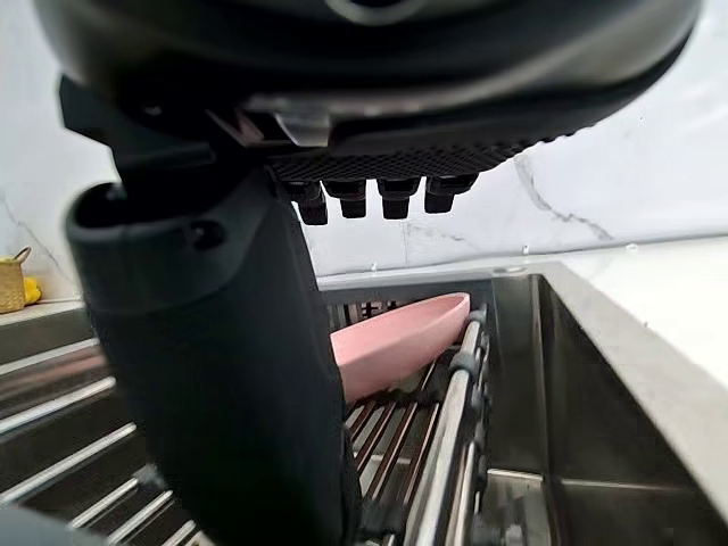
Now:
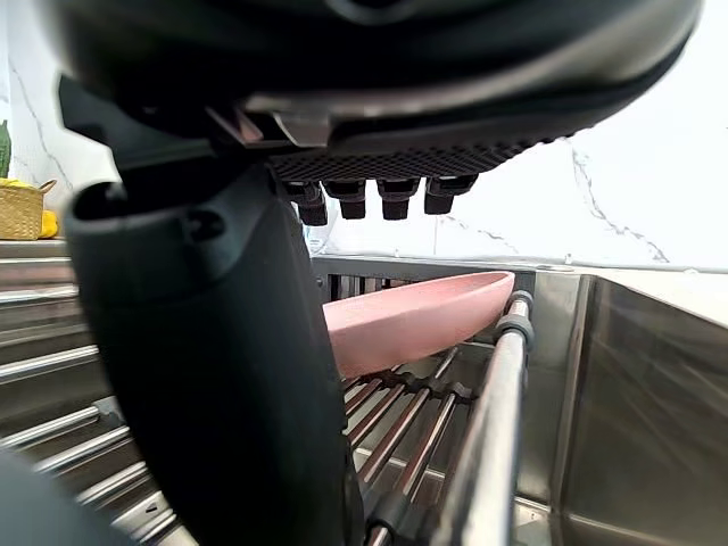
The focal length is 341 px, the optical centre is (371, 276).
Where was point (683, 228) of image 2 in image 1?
[619, 207]
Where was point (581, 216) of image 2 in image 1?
[530, 210]
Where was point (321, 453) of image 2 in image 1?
on the gripper
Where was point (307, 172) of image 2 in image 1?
on the gripper
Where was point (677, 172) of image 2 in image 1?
[606, 158]
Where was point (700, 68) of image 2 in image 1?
hidden
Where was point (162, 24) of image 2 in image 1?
on the gripper
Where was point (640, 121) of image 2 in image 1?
hidden
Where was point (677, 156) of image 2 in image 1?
[604, 144]
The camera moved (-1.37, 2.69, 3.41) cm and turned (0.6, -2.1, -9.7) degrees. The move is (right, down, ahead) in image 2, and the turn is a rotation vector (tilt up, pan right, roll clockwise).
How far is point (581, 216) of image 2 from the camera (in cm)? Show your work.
Match in image 1: (530, 210)
Lens distortion: small
Corrected for the turn = (530, 210) rotated by (-0.6, 2.1, 9.7) degrees = (554, 242)
Parallax in x = 554 - 581 = -27 px
Pixels from centre = 554 - 371 = 183 px
Depth = (focal length · move right - pixels from centre · move ahead) / parallax = (341 · (-1.37) - 183 · 3.41) / (-27) = (-467.17 - 624.03) / (-27) = -1091.2 / (-27) = 40.4 cm
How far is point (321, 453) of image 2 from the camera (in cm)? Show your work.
Match in image 1: it moves with the camera, so can't triangulate
Depth ≈ 6.6 cm
